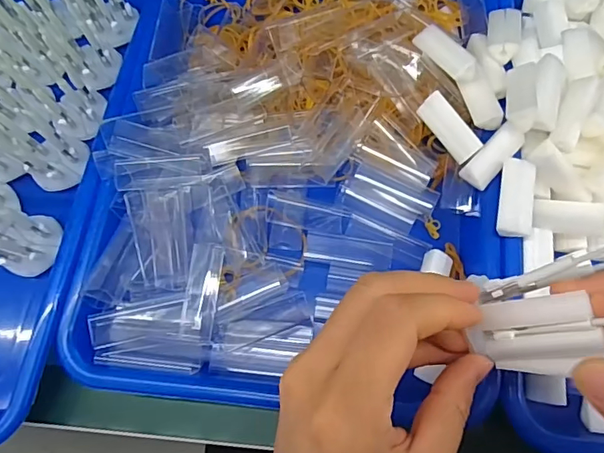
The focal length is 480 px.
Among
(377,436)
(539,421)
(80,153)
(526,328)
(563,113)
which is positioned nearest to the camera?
(377,436)

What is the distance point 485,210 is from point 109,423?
25.6 cm

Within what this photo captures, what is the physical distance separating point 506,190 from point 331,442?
0.19m

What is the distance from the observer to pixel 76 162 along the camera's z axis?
0.33 m

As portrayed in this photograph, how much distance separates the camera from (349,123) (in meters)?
0.32

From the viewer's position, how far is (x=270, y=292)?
0.30 meters

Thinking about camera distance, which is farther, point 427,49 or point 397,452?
point 427,49

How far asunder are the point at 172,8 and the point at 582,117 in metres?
0.29

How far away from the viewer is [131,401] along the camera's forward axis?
0.964ft

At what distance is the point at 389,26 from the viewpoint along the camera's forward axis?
33.7 centimetres

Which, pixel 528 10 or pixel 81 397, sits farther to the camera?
pixel 528 10

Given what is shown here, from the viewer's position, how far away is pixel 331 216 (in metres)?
0.32

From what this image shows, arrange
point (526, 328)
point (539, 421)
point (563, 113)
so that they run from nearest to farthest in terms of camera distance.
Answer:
point (526, 328)
point (539, 421)
point (563, 113)

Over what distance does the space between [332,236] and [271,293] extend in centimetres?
5.4

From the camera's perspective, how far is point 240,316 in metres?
0.29

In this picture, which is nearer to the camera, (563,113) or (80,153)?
(563,113)

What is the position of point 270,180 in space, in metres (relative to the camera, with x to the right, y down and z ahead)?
(-0.020, -0.030, 0.316)

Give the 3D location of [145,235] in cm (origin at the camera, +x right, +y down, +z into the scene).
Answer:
(-9.5, 0.5, 30.0)

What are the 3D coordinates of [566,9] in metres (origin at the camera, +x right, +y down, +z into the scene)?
(0.188, -0.155, 0.327)

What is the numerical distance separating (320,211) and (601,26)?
24.6 centimetres

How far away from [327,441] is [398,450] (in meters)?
0.04

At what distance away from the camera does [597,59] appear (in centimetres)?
29.7

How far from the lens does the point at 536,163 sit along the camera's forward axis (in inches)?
11.05
